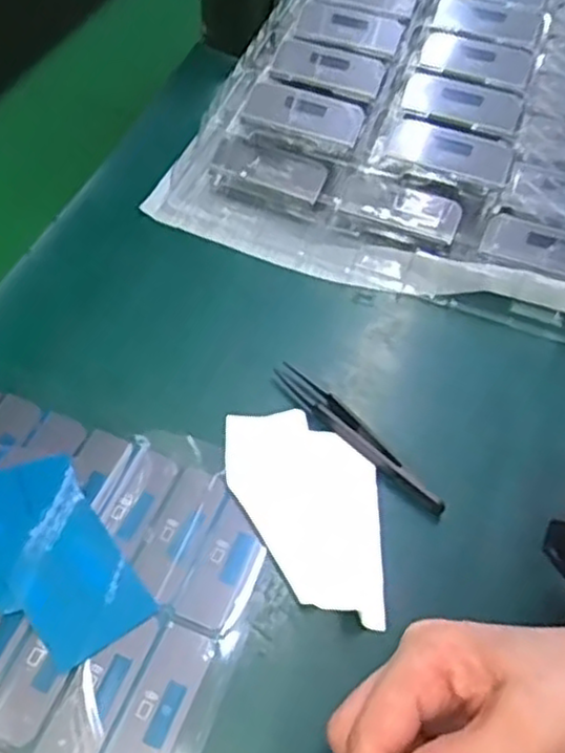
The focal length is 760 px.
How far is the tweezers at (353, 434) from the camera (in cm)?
38.9
